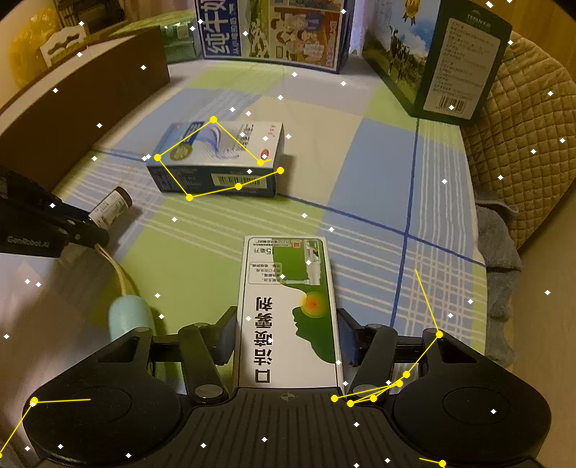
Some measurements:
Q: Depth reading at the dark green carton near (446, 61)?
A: 240 millimeters
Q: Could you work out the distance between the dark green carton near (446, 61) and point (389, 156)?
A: 171 millimeters
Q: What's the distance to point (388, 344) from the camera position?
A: 80 millimeters
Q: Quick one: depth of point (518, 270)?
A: 447 millimeters
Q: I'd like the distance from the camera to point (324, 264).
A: 151 millimeters
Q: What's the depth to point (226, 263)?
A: 208 millimeters
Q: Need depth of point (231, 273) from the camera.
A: 203 millimeters
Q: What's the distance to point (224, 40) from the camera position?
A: 389 millimeters
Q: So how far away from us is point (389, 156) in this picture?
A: 279 millimeters
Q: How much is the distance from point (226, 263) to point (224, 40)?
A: 452 millimeters
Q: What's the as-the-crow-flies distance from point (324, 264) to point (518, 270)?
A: 588 millimeters
